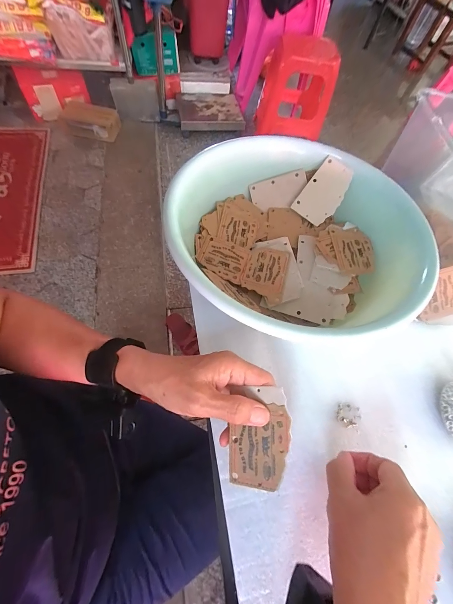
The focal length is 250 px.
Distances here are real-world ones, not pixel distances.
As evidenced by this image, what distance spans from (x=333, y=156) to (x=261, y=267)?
197 mm

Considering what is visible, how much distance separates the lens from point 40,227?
1211 millimetres

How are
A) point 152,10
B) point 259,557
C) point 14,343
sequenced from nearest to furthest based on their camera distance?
point 259,557 → point 14,343 → point 152,10

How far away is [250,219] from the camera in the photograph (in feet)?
1.221

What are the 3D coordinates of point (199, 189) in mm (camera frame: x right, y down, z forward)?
(-36, -150, 336)

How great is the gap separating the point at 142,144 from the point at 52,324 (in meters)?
1.553

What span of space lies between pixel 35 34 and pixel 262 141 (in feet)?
5.702

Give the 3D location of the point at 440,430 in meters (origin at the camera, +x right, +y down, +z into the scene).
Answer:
(0.248, 0.150, 0.295)

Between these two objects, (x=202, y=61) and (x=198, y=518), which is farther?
(x=202, y=61)

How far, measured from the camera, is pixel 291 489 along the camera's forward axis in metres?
0.253

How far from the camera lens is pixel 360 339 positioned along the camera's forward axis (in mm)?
322

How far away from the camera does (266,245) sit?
1.164 feet

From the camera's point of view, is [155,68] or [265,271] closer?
[265,271]

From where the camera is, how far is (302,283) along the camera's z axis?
32.2 cm

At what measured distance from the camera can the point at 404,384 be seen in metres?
0.315

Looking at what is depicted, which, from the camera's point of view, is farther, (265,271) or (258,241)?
(258,241)

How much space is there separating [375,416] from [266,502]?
0.156m

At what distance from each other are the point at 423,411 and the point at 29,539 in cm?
42.1

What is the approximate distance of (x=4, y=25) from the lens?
1220 mm

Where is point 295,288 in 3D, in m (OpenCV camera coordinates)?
(0.087, -0.017, 0.317)

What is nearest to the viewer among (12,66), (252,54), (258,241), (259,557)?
(259,557)

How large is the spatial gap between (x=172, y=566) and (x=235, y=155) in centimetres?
56.7

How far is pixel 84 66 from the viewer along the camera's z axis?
142.8cm
